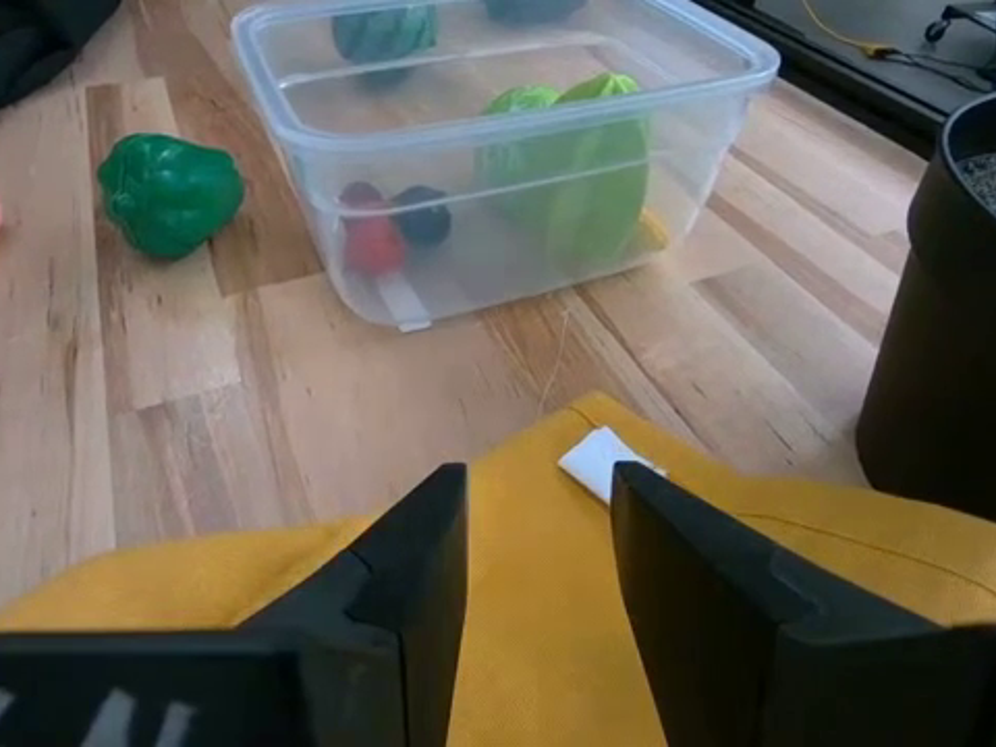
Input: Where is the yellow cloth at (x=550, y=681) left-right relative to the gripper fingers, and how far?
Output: 6 mm right.
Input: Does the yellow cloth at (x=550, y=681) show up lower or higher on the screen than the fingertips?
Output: Lower.
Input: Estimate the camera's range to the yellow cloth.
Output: 162 mm.
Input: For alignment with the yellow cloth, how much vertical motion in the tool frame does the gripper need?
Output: 69 mm down.
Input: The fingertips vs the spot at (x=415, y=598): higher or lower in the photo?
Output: Higher.
